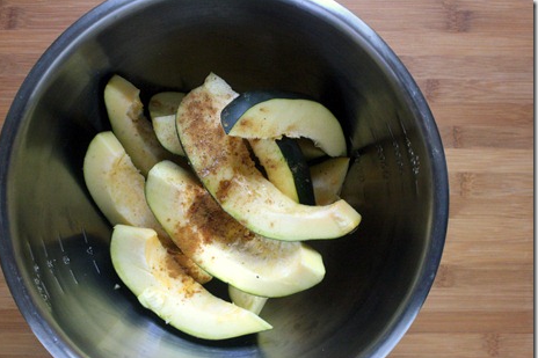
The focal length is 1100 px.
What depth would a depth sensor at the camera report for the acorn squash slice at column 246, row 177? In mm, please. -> 619
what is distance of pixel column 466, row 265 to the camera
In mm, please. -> 667
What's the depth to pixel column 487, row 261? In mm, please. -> 669
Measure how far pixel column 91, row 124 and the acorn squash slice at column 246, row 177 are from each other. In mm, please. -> 98
